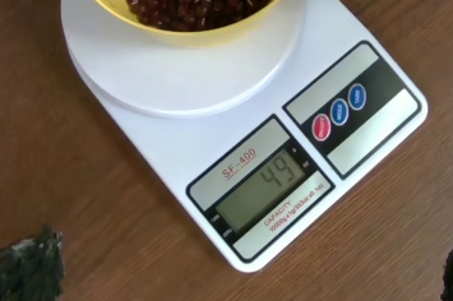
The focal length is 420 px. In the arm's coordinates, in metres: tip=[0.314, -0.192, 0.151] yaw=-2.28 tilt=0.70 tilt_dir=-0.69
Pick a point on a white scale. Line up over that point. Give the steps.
White scale: pixel (264, 117)
Where the gripper would land: (263, 236)
Offset right in the image ≈ 0.001 m
Offset up in the image ≈ 0.067 m
Image right, in the arm's axes = (cos(yaw), sin(yaw)) = (cos(-2.28), sin(-2.28)) = (-0.651, -0.759)
Image up, in the arm's axes = (-sin(yaw), cos(yaw)) = (0.759, -0.651)
Move = offset right * image right + offset up * image up = 0.001 * (-0.651, -0.759) + 0.067 * (0.759, -0.651) = (0.050, -0.044) m
New position = tip + move = (0.314, -0.192) + (0.050, -0.044) = (0.364, -0.236) m
Distance to move = sqrt(0.050^2 + (-0.044)^2) = 0.067 m
Lined up to begin with (within 0.02 m)? 0.067 >= 0.02, so no
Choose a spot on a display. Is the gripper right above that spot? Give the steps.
Display: pixel (253, 198)
Where the gripper would land: (263, 236)
Offset right in the image ≈ -0.006 m
Offset up in the image ≈ 0.020 m
Image right, in the arm's axes = (cos(yaw), sin(yaw)) = (cos(-2.28), sin(-2.28)) = (-0.651, -0.759)
Image up, in the arm's axes = (-sin(yaw), cos(yaw)) = (0.759, -0.651)
Move = offset right * image right + offset up * image up = -0.006 * (-0.651, -0.759) + 0.020 * (0.759, -0.651) = (0.019, -0.008) m
New position = tip + move = (0.314, -0.192) + (0.019, -0.008) = (0.333, -0.200) m
Distance to move = sqrt(0.019^2 + (-0.008)^2) = 0.021 m
Lined up (within 0.02 m)? 0.021 >= 0.02, so no
